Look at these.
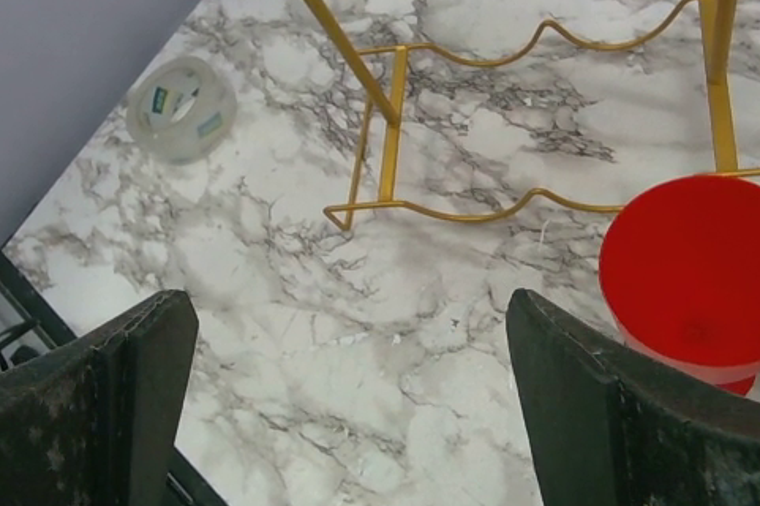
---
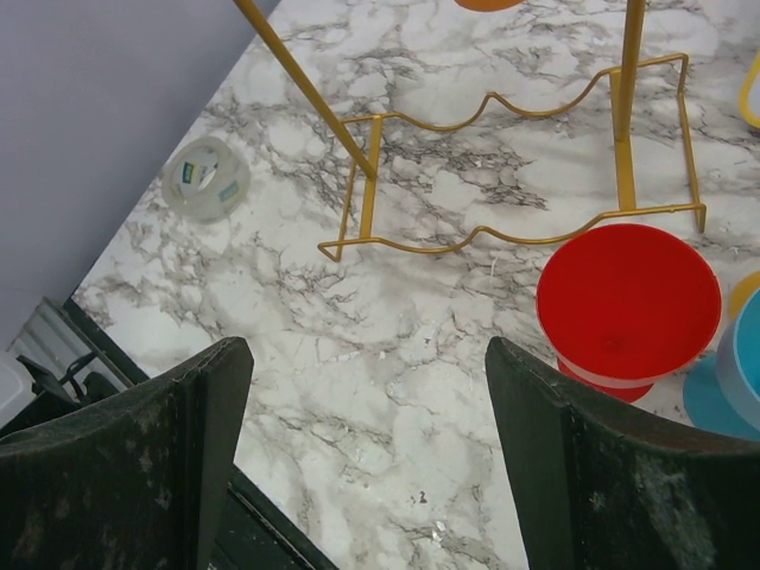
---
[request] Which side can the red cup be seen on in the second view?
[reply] right
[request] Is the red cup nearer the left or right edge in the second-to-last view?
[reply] right
